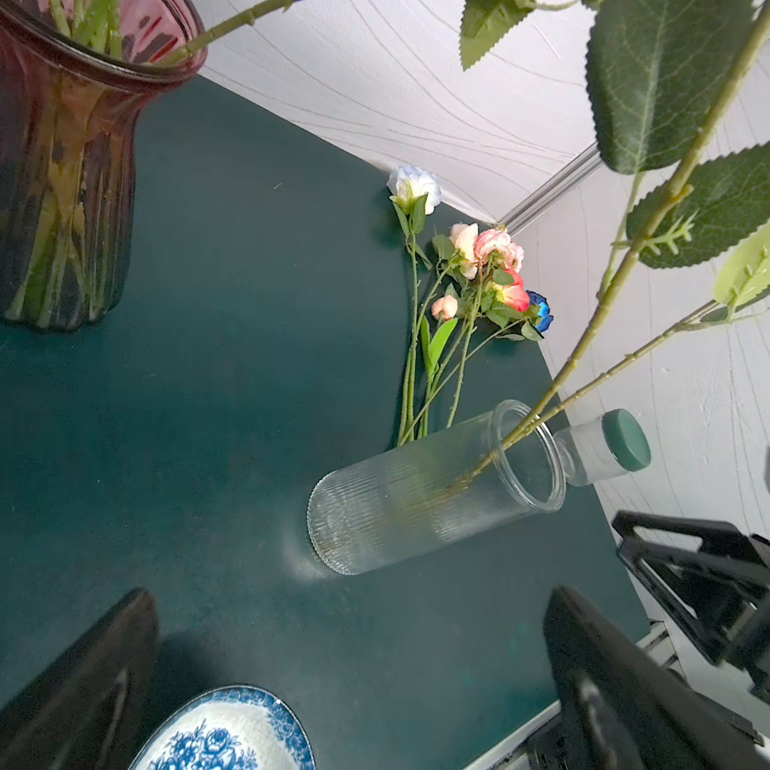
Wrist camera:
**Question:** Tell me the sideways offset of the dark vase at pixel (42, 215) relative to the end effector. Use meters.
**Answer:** 0.174 m left

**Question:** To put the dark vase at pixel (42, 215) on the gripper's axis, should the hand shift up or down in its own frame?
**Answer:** up

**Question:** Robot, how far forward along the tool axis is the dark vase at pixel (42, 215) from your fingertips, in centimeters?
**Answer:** 19.3 cm

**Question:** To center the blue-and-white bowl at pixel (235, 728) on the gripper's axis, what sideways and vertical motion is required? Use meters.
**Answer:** 0.071 m left, 0.214 m down

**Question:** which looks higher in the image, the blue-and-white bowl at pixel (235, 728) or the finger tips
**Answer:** the finger tips

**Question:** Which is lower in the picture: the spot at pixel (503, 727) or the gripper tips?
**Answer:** the spot at pixel (503, 727)

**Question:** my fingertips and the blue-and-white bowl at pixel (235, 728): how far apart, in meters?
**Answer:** 0.239 m

